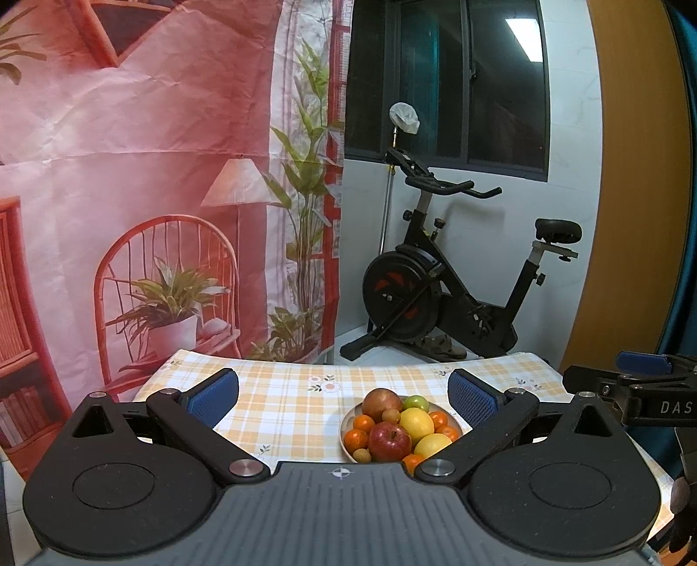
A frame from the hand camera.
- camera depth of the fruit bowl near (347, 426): 48.4 cm
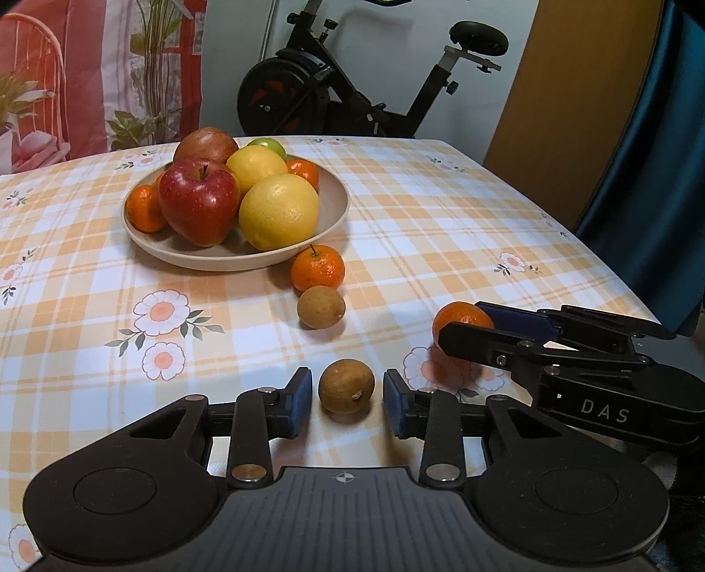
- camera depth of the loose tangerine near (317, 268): 20.5 cm
